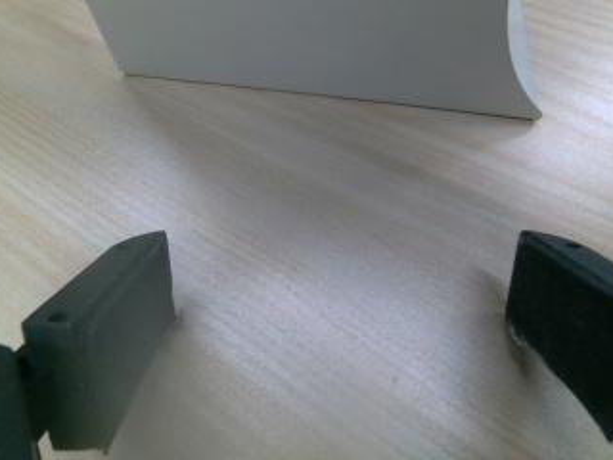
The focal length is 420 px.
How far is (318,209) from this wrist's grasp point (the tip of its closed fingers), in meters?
0.016

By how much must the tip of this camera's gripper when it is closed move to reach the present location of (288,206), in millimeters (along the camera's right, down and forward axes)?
(-13, -15, 6)

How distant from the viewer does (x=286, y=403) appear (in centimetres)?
9.3

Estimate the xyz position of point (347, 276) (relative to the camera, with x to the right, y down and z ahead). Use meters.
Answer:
(0.011, 0.012, 0.108)

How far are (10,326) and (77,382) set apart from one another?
0.188 feet

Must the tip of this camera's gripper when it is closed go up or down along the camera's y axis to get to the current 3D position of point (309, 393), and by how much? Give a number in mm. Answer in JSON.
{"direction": "down", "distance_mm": 29}

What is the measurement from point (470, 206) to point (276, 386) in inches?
2.84

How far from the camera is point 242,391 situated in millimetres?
95

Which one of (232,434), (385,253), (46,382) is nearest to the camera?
(46,382)

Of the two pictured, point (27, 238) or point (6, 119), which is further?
point (6, 119)

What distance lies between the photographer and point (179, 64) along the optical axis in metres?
0.136

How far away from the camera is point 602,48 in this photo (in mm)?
149

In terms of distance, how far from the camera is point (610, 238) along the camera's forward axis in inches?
4.46

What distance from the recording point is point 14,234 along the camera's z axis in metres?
0.113

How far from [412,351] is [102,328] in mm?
68

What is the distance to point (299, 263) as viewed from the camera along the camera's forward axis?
10.9 cm

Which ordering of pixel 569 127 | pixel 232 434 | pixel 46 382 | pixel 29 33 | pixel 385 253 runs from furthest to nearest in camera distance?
pixel 29 33 → pixel 569 127 → pixel 385 253 → pixel 232 434 → pixel 46 382

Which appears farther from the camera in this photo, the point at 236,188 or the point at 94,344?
the point at 236,188

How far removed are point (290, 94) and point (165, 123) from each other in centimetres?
4.2

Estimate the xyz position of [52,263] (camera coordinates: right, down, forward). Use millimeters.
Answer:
(-67, 9, 109)

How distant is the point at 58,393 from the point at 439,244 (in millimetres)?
91

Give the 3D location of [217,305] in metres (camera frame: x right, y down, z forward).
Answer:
(-0.022, 0.019, 0.104)

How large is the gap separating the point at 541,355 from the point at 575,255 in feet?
0.068

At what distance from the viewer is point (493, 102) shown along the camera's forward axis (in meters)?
0.128

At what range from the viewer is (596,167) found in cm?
12.4

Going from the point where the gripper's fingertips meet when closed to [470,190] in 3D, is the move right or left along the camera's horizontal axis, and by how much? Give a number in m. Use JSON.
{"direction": "right", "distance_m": 0.039}

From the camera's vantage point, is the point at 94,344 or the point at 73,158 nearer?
the point at 94,344
